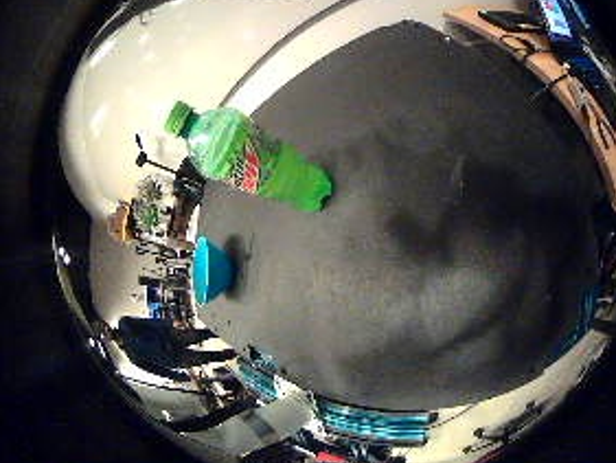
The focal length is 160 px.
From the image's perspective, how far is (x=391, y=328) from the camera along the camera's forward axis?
0.539 ft

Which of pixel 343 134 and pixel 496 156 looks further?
pixel 343 134

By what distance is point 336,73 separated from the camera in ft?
1.049

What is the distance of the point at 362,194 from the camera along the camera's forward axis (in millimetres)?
216

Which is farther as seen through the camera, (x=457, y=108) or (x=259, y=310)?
(x=259, y=310)

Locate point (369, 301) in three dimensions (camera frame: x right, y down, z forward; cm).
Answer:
(6.9, 8.7, 18.8)

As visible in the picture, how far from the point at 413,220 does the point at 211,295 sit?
16.99 inches

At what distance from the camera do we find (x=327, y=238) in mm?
243

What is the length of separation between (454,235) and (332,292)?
167 mm

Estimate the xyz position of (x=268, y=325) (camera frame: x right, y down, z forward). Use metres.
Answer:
(-0.079, 0.178, 0.302)

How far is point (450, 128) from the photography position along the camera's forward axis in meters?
0.136

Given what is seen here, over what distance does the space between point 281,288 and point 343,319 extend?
122 millimetres

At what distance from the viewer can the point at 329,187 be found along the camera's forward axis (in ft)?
0.793

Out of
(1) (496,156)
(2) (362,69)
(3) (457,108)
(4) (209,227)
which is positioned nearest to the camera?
(1) (496,156)

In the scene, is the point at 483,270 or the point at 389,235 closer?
the point at 483,270

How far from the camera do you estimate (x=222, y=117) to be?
0.393 feet

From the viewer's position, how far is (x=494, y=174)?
0.329 feet

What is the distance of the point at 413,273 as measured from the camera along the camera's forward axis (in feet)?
0.520

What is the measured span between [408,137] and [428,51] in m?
0.260

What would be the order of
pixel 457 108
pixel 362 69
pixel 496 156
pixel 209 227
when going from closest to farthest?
1. pixel 496 156
2. pixel 457 108
3. pixel 362 69
4. pixel 209 227

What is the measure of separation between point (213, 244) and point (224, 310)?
7.27 inches

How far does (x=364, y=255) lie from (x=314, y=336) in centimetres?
14.4

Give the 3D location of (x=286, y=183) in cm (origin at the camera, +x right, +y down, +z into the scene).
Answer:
(-2.6, -5.4, 18.6)
